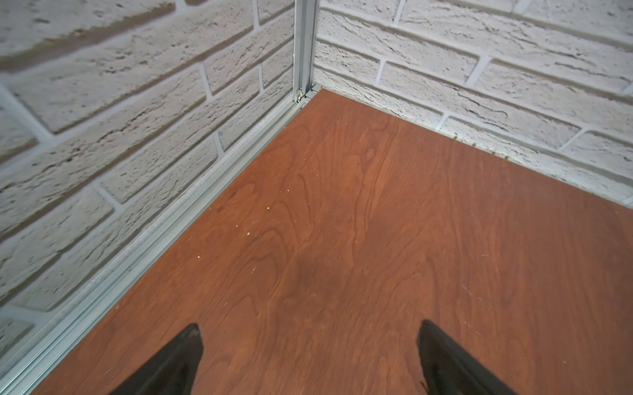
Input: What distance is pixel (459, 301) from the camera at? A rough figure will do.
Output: 24 centimetres.
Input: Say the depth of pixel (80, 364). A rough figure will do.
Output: 18 centimetres.
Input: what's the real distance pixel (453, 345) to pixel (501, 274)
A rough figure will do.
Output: 26 centimetres.
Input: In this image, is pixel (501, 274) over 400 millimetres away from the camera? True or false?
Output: False.
